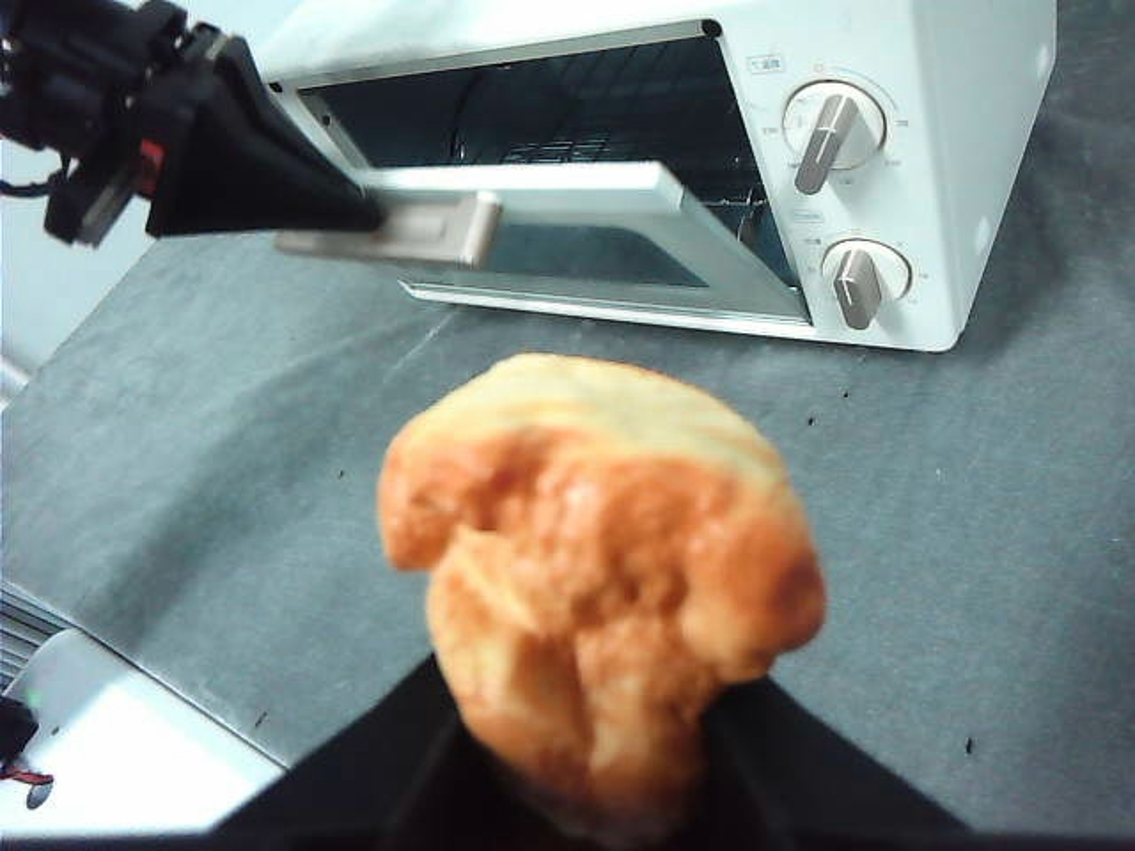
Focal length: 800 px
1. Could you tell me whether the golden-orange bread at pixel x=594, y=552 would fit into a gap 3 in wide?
Yep
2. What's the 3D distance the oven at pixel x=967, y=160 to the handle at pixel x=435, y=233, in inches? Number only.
8.8
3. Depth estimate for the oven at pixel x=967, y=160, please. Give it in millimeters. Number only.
312
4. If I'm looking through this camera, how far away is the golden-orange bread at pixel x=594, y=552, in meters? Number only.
0.077
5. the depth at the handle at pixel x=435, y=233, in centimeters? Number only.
36.5
